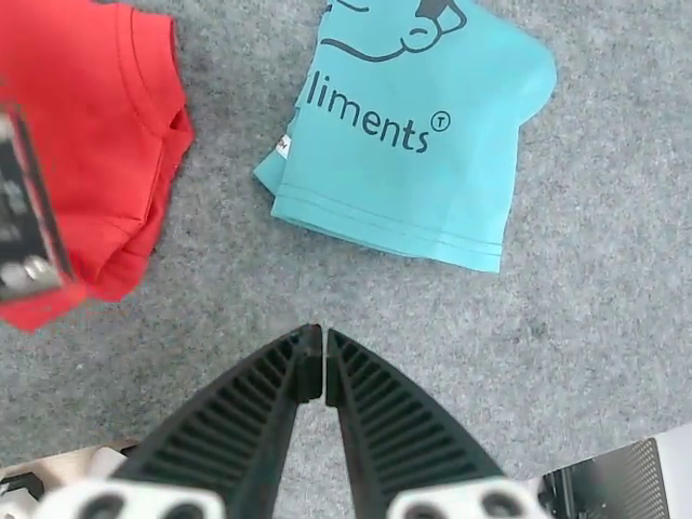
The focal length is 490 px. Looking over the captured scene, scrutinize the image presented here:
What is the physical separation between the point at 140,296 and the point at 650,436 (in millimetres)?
382

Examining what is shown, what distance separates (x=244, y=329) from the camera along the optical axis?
27.9 cm

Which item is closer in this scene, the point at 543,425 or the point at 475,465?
the point at 475,465

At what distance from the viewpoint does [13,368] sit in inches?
9.53

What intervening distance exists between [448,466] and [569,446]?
0.32 meters

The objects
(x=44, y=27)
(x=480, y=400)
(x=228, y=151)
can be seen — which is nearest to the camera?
(x=44, y=27)

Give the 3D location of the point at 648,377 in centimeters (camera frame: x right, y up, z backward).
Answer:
(22.6, -9.1, -37.9)

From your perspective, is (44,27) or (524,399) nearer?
(44,27)

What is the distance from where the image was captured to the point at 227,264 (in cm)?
27.5

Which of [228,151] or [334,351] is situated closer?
[334,351]

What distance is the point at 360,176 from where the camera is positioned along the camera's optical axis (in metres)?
0.27

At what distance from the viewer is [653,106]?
1.244 ft

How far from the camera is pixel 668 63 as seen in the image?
0.38 metres

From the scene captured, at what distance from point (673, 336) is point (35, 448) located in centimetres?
43.8

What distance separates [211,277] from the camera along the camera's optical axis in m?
0.27

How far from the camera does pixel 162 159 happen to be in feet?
0.79

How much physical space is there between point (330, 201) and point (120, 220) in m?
0.10

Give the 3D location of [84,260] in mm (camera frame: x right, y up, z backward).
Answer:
(-124, 0, -223)

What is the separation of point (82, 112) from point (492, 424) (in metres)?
0.30

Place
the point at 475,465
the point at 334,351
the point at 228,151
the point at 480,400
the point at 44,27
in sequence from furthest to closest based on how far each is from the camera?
the point at 480,400, the point at 228,151, the point at 44,27, the point at 334,351, the point at 475,465

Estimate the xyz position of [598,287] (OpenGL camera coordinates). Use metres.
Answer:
(0.179, -0.020, -0.362)

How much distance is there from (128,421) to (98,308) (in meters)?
0.06

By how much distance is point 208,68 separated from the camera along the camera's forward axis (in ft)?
0.89
